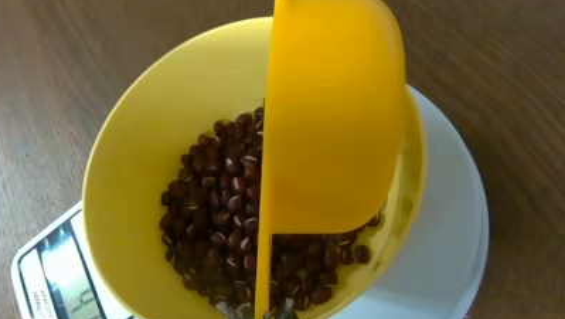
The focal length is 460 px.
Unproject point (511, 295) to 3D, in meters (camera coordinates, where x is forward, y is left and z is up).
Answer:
(0.195, -0.097, -0.057)

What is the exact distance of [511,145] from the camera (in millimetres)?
222

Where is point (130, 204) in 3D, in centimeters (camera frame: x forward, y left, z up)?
(17.9, 6.0, -1.8)

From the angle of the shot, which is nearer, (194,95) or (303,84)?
(303,84)

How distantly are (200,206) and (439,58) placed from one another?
154mm

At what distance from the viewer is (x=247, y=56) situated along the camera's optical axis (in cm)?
18.9

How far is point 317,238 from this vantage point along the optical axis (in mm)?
175

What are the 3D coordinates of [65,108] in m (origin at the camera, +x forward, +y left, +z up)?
(0.301, 0.144, 0.034)

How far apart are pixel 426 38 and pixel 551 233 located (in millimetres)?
121

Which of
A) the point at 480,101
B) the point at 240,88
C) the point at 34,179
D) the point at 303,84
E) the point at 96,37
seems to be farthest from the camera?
the point at 96,37

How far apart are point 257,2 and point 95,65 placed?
0.118m

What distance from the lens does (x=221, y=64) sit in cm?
19.1

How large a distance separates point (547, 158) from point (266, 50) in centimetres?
14.0

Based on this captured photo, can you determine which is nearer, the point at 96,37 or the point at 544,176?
the point at 544,176

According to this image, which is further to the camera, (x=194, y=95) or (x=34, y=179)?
(x=34, y=179)

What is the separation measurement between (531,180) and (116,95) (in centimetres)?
24.2

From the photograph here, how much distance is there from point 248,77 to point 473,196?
103 mm

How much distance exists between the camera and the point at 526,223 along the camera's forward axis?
0.675 feet

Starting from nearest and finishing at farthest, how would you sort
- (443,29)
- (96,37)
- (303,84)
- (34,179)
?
(303,84), (443,29), (34,179), (96,37)

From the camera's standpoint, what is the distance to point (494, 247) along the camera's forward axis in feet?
0.671

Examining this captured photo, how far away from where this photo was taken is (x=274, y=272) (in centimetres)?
17.2

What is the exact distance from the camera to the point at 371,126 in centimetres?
11.2

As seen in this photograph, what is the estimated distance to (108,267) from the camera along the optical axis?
150mm
